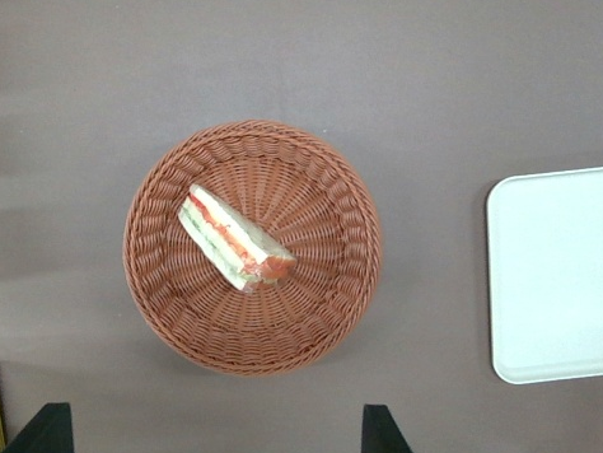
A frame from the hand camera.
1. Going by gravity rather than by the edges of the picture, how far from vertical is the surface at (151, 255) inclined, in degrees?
33
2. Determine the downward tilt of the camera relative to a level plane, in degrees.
83
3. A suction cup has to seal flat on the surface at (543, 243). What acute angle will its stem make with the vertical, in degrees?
0
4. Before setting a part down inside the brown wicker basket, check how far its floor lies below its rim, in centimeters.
5
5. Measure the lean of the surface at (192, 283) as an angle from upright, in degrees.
88
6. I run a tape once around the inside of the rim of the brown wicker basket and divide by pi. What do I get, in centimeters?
27
